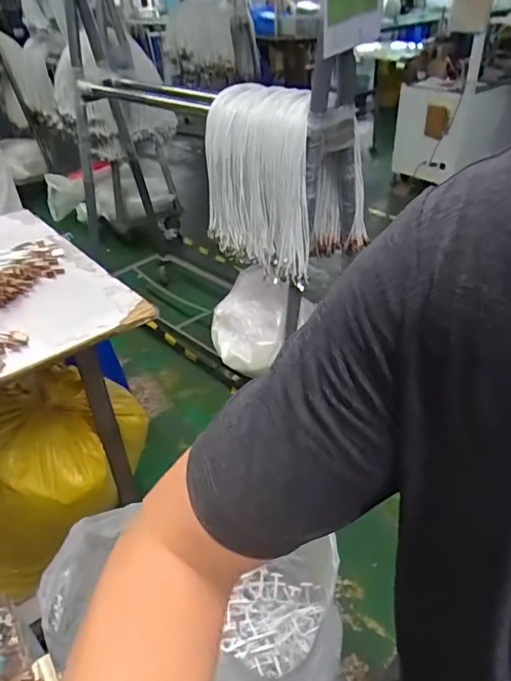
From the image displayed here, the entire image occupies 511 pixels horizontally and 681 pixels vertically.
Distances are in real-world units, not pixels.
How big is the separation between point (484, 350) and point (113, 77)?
2.072 metres

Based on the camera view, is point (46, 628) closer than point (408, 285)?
No

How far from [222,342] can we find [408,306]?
54.62 inches

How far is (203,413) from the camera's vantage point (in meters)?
1.818

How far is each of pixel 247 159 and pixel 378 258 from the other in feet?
4.074

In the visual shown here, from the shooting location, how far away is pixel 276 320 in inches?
61.04

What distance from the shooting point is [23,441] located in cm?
89.9

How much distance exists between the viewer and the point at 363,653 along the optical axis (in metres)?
1.138

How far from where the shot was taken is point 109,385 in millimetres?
1083

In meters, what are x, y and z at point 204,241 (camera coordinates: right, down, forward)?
(-0.287, -0.558, 2.829)

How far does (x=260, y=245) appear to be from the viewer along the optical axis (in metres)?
1.443

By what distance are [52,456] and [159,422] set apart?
2.728 ft

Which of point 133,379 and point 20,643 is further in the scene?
point 133,379

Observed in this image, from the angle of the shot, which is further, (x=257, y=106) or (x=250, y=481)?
(x=257, y=106)

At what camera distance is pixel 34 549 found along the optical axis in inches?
40.35

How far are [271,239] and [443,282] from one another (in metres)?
1.209

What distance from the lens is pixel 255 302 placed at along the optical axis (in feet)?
5.307

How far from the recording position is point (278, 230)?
1384 mm

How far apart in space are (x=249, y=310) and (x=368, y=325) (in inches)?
54.11

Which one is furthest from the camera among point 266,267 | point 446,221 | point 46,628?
point 266,267

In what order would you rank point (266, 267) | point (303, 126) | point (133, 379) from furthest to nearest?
point (133, 379)
point (266, 267)
point (303, 126)

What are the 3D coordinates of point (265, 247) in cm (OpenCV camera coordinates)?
(2.9, -26.5, 143.4)

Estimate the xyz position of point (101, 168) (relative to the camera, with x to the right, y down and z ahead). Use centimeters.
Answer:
(-81.1, -90.8, 265.3)
